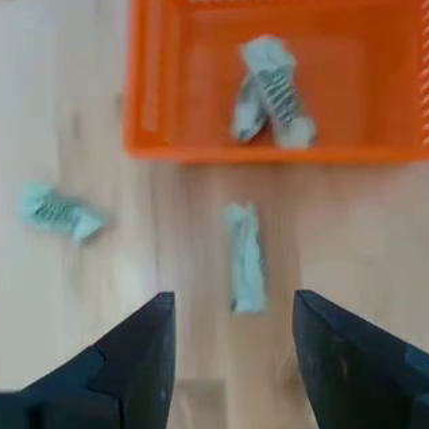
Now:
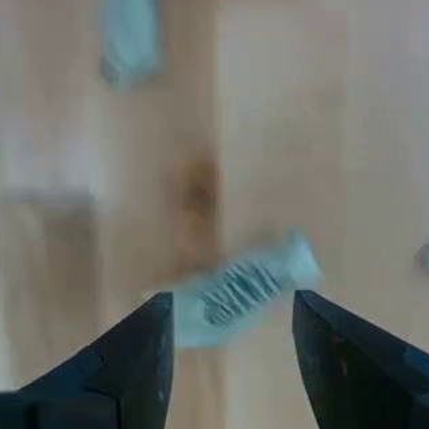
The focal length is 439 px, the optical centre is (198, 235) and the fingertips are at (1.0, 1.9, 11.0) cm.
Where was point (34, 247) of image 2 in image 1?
[184, 417]
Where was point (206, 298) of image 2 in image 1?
out of view
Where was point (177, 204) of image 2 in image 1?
[279, 395]
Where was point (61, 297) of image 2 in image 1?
out of view
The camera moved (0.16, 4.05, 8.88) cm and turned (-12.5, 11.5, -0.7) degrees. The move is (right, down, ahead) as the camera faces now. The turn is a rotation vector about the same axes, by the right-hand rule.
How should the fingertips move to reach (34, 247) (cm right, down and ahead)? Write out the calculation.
In image 1: (184, 417)
Lens distortion: small
Corrected for the turn = (184, 417) rotated by (12.5, -11.5, 0.7) degrees = (96, 315)
Disparity in y = 315 - 247 = 68 px
Pixels from centre = 315 - 235 = 80 px
Depth = (focal length * move down - pixels from centre * move ahead) / disparity = (439 * 4.05 - 80 * 8.88) / 68 = (1777.95 - 710.4) / 68 = 1067.55 / 68 = 15.7 cm
Right of the camera = (x - centre x) * depth / focal length = (34 - 198) * 15.7 / 439 = -5.9 cm
Down from the camera = (y - centre y) * depth / focal length = (247 - 235) * 15.7 / 439 = 0.4 cm
From the fingertips = (right, down, depth) - fingertips = (-5.9, 0.4, 15.7) - (1.0, 1.9, 11.0) = (-6.9, -1.5, 4.7) cm
Would the fingertips close on that exact spot? no
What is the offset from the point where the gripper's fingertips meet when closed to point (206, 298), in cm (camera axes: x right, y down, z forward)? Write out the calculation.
In image 1: out of view, so can't triangulate
Estimated depth: about 15.6 cm
Right of the camera = (x - centre x) * depth / focal length = (206 - 198) * 15.6 / 439 = 0.3 cm
Down from the camera = (y - centre y) * depth / focal length = (298 - 235) * 15.6 / 439 = 2.2 cm
From the fingertips = (right, down, depth) - fingertips = (0.3, 2.2, 15.6) - (1.0, 1.9, 11.0) = (-0.7, 0.3, 4.6) cm
Would the fingertips close on that exact spot? no
